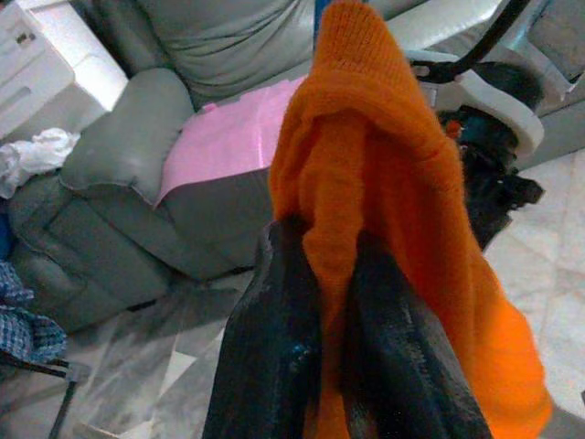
depth reading for the spot at (21, 197): 908mm.
the spot at (22, 191) observed depth: 912mm.
range the spot at (333, 164) to the spot at (22, 191): 1084mm.
camera depth of the spot at (123, 362): 1124mm.
the spot at (142, 133)/the spot at (333, 164) closer to camera: The spot at (333, 164).
sensor-to-spot at (64, 162) distance: 900mm.
Euclidean the spot at (366, 85)–the spot at (64, 162): 1017mm.
the spot at (366, 85) distance to camera: 71mm.
